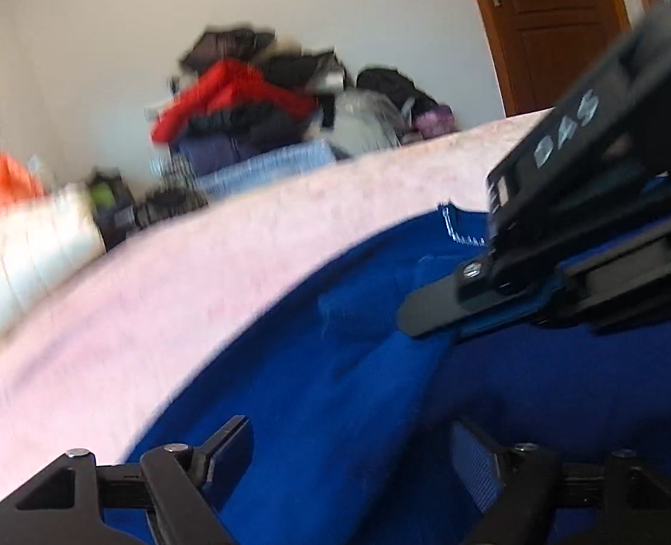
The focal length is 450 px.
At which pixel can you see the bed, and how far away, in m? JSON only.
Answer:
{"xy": [127, 314], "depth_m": 0.462}

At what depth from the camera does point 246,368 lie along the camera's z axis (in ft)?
0.854

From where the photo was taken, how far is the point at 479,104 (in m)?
2.138

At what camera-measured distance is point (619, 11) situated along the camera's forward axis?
1.692 m

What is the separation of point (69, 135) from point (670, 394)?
10.367 ft

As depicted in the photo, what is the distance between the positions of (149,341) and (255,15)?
7.243 ft

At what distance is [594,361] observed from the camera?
0.184 m

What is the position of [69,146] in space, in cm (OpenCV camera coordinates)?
(-174.5, -87.4, 252.3)

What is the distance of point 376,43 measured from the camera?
2058 millimetres

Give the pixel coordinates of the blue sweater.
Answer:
(333, 374)

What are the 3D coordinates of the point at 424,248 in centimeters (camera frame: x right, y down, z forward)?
(6.8, -1.9, 34.0)

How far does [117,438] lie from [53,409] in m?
0.119

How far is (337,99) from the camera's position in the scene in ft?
6.466

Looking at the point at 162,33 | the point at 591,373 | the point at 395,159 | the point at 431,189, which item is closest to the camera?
the point at 591,373

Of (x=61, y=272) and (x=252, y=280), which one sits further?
(x=61, y=272)

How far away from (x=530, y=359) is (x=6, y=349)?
69.9 centimetres

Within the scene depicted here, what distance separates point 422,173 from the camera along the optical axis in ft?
1.815

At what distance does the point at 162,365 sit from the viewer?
33.5 centimetres

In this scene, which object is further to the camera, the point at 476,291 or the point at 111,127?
the point at 111,127
